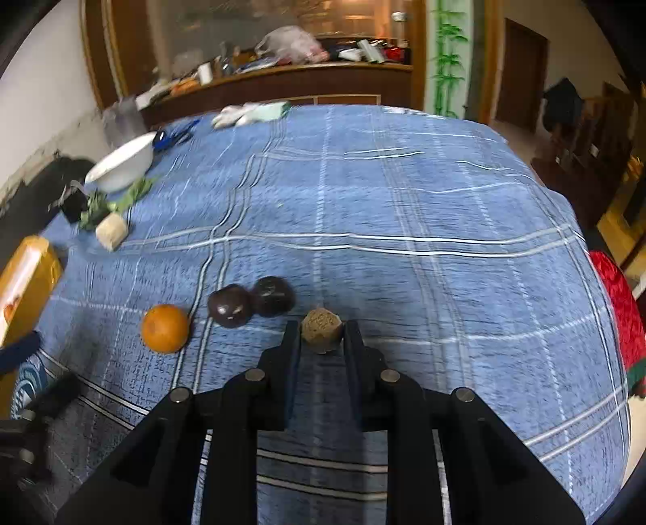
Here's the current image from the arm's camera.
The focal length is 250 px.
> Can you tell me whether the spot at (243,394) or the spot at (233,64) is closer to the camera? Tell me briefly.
The spot at (243,394) is closest.
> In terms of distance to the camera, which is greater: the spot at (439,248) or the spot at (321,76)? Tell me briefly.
The spot at (321,76) is deeper.
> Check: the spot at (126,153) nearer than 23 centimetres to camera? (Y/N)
N.
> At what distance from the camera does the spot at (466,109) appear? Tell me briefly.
Looks like 68.4 centimetres.
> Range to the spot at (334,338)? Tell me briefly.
Its depth is about 11.5 centimetres.
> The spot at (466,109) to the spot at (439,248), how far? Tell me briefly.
90.8 centimetres
